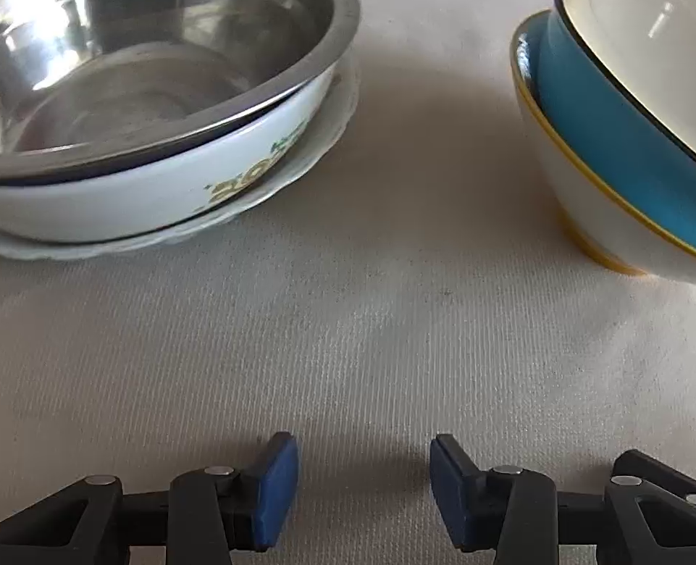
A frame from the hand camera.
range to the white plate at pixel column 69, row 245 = 16cm.
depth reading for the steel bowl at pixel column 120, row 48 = 22cm.
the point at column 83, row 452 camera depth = 15cm.
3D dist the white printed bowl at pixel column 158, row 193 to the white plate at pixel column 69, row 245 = 4cm.
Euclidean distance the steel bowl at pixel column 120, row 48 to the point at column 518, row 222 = 20cm.
